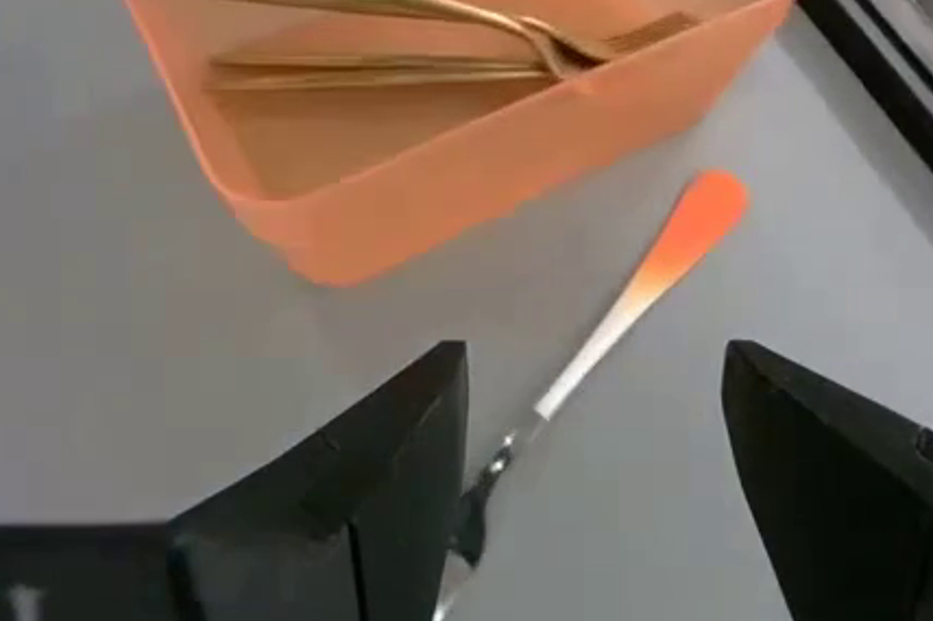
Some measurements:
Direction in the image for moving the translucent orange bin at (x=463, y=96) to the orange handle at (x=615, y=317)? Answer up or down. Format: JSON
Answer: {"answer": "down"}
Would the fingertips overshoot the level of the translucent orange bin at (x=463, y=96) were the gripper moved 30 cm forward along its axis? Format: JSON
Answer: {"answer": true}
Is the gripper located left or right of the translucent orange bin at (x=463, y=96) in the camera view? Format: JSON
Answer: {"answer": "right"}
